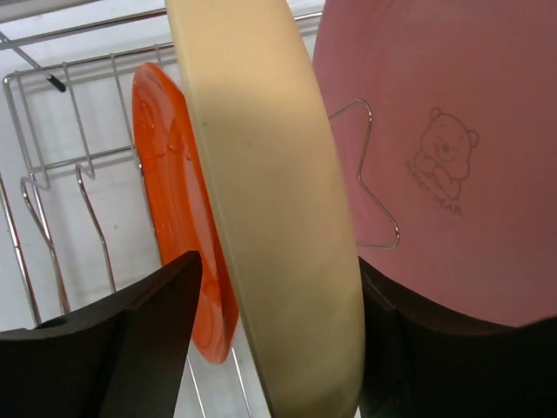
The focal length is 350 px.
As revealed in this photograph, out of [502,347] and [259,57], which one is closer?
[502,347]

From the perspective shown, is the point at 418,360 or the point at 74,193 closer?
the point at 418,360

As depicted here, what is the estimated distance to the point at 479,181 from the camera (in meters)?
0.132

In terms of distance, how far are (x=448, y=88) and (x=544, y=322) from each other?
121 mm

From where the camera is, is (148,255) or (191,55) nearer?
(191,55)

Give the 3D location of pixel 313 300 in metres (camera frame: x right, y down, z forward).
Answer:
(0.008, 0.021, 0.083)

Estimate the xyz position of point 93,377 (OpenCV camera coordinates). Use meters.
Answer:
(-0.035, 0.031, 0.064)

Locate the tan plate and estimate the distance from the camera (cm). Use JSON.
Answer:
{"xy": [262, 174], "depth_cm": 7.7}

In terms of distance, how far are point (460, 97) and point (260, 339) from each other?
0.114 metres

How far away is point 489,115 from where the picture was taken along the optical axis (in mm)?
119

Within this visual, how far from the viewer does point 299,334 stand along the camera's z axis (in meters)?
0.082

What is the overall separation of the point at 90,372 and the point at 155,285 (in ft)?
0.129

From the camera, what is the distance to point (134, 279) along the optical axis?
0.257 meters

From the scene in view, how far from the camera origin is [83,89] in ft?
0.823

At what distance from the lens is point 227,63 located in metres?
0.075

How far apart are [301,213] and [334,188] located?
12 millimetres

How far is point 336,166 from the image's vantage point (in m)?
0.088

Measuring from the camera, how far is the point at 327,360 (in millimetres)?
86
